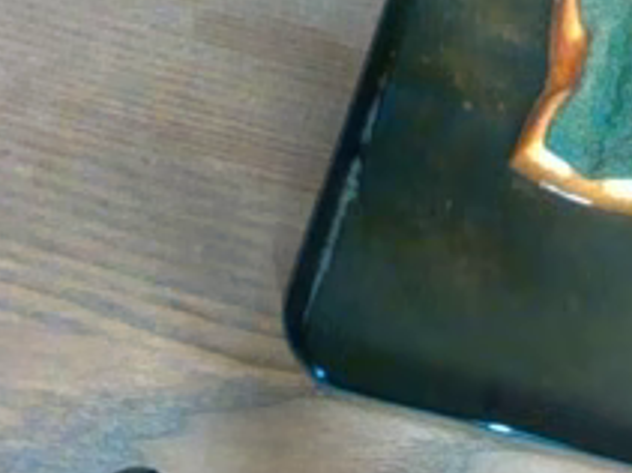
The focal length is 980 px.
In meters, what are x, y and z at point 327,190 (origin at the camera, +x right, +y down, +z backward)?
(0.005, -0.016, -0.336)

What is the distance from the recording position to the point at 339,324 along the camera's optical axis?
0.333 metres

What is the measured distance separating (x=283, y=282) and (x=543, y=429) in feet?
0.331

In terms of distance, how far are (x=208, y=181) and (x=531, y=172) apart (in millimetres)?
114

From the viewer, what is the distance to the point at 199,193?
1.146 ft

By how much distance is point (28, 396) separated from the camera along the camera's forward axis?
32.3 centimetres

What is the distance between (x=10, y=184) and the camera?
1.136 feet

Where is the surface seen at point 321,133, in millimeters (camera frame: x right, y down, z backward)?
(4, -38, -360)

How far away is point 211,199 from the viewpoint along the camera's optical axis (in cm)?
34.9

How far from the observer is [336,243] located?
34.2cm

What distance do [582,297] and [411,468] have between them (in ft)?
0.280

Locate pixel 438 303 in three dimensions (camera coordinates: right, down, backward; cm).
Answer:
(4.3, 2.3, -33.8)

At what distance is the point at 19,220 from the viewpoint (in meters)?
0.342

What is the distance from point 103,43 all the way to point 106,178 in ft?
0.170

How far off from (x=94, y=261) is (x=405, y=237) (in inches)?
3.98

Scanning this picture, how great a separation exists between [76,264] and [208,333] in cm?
4.7

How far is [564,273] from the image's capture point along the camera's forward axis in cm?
34.5

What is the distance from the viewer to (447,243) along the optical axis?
1.136ft
